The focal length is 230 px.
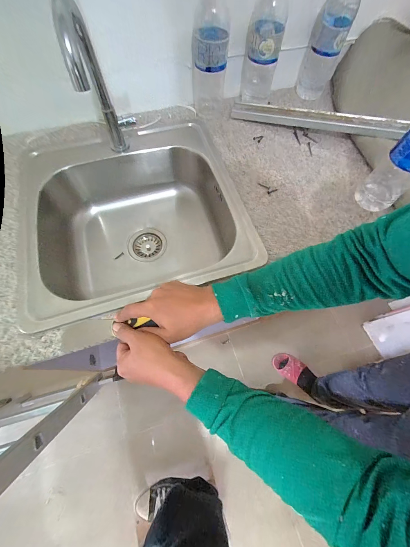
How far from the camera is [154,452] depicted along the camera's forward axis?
1114 millimetres

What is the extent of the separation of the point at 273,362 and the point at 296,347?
0.257 metres

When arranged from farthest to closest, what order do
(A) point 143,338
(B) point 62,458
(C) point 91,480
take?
(C) point 91,480 > (B) point 62,458 > (A) point 143,338

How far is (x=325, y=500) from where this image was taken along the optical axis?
230mm

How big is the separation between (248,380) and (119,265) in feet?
3.038

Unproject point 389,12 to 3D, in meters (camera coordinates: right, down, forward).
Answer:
(0.516, -0.729, 0.614)

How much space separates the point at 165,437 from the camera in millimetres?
1190

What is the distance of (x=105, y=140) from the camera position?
0.601m

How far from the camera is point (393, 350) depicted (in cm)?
116.0

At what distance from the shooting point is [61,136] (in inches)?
23.46

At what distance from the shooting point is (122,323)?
15.03 inches

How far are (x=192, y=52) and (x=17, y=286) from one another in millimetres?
665

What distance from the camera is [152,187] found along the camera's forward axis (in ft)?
2.283

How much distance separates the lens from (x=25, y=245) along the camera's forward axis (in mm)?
461

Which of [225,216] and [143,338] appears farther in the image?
[225,216]

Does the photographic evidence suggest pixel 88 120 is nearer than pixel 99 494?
Yes

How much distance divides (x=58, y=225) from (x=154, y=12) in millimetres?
529

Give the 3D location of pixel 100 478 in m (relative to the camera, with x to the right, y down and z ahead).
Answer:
(-0.528, 1.035, 1.201)

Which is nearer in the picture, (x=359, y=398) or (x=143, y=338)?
(x=143, y=338)

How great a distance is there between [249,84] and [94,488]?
5.980 feet

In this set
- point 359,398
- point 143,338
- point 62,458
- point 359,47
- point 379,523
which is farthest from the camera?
point 62,458

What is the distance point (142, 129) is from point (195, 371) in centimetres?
62.3

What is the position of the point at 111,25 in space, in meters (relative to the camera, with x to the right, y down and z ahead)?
(-0.238, -0.636, 0.563)
